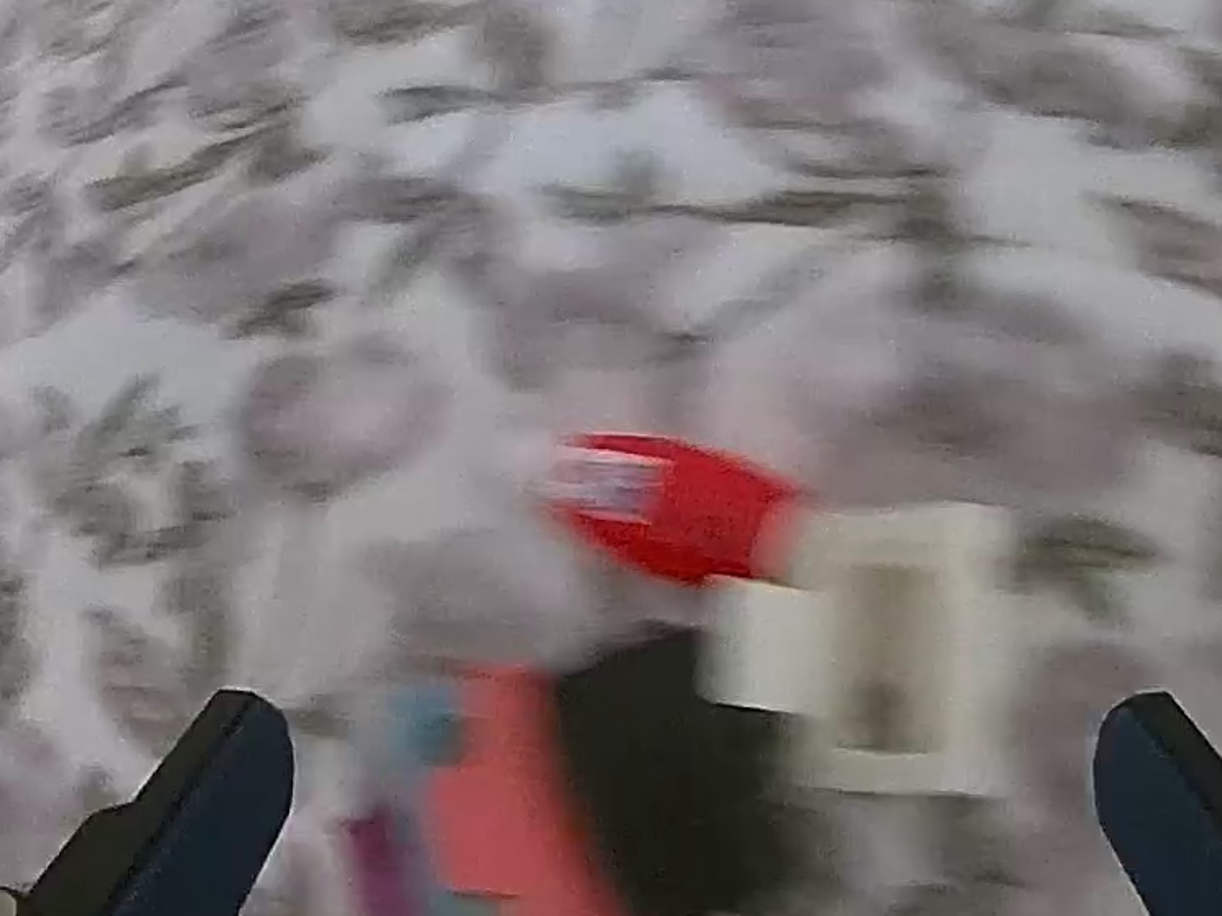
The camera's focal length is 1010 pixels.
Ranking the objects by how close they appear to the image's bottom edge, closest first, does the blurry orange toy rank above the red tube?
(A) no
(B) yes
B
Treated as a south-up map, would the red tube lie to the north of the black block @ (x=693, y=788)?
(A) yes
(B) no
B
